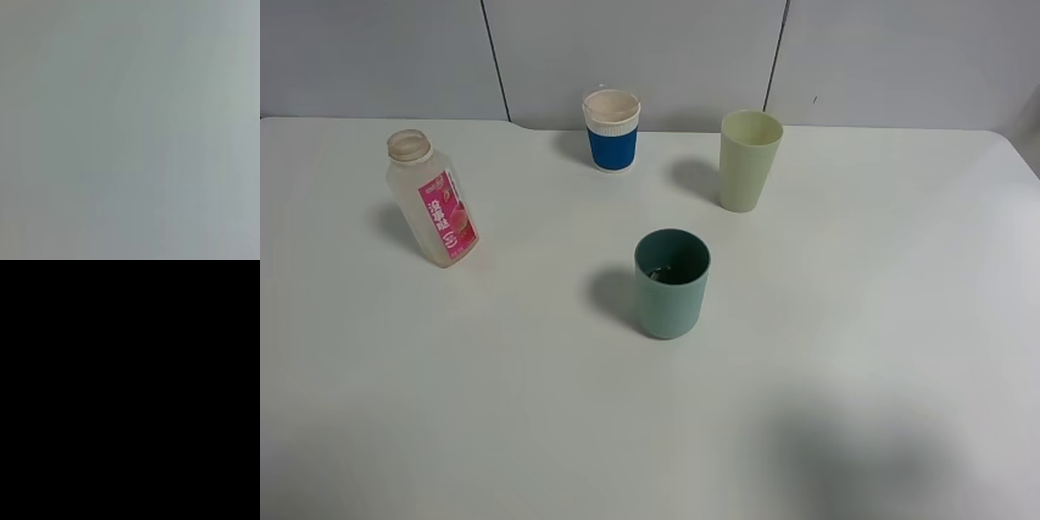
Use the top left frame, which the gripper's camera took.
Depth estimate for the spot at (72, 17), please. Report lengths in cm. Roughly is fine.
Approximately 45 cm.

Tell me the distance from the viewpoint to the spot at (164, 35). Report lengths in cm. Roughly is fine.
Approximately 44 cm.

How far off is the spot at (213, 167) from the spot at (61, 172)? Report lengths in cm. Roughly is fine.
Approximately 8 cm.

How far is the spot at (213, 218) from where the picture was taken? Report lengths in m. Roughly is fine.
Approximately 0.36 m.

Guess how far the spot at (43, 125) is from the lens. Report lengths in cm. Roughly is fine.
Approximately 40 cm.

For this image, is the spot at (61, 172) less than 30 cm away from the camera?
No.

